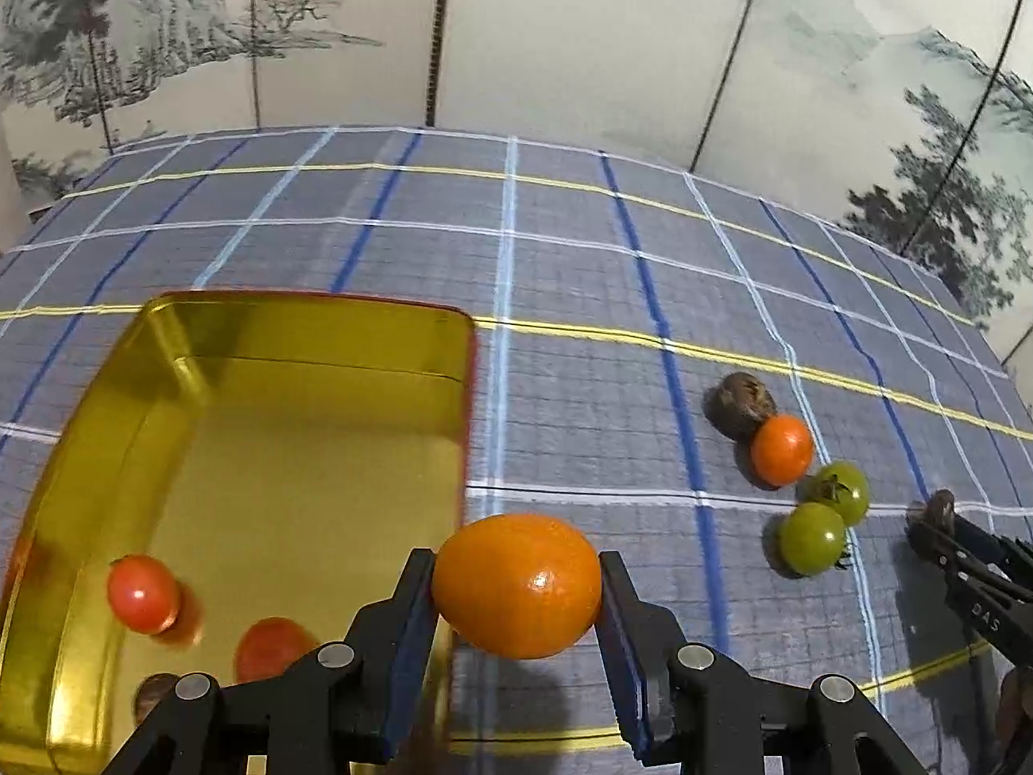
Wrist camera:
Scanning the image like a line of English text, which would you come to first, the red tomato seen at <142, 587> or the orange fruit seen at <512, 580>? Format: JSON

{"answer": "the red tomato"}

Working leftmost-first in the camera view, which should be grasped before the other, the red tomato seen at <142, 587> or the orange fruit seen at <512, 580>? Format: JSON

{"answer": "the red tomato"}

